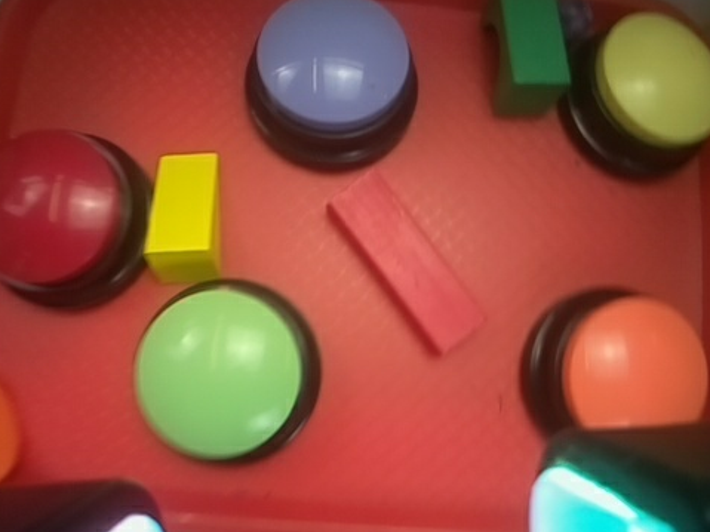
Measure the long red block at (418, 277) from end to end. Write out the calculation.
Physical span ~ 8.9 cm
Opposite edges: (349, 186), (464, 337)
Span in pixels = sqrt((464 - 349)**2 + (337 - 186)**2) = 190 px
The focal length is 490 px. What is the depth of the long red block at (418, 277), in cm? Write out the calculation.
Depth = focal length * physical span / span in pixels = 490 * 8.9 / 190 = 23.0 cm
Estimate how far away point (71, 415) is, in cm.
23.2
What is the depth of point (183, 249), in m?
0.217
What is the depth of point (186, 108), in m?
0.248
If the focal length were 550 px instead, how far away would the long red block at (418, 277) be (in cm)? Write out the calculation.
Depth = focal length * physical span / span in pixels = 550 * 8.9 / 190 = 25.8 cm
